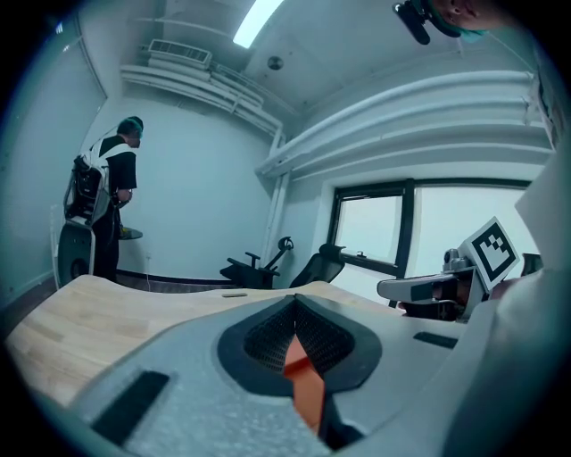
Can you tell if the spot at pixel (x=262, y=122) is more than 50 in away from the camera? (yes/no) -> Yes.
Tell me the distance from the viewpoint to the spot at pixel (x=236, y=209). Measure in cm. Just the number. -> 198.6
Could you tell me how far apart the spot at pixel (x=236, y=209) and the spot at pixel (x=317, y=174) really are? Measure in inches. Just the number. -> 50.4
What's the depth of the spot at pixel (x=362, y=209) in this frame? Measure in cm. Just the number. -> 145.7
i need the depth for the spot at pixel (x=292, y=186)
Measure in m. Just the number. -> 2.099
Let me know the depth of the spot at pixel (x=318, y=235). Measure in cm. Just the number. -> 160.0
